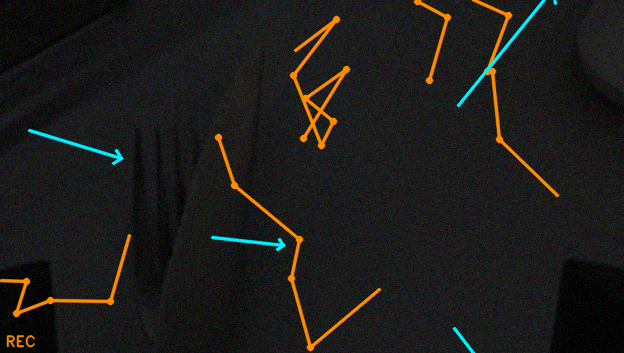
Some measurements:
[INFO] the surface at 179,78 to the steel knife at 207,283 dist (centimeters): 8.0
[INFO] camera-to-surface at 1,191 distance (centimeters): 19.3
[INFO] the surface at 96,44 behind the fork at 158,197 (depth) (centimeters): 3.5
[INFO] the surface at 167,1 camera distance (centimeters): 23.6
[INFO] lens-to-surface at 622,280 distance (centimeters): 9.2
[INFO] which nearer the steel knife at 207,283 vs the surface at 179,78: steel knife at 207,283
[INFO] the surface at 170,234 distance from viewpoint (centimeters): 19.3
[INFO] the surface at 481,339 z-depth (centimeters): 19.9
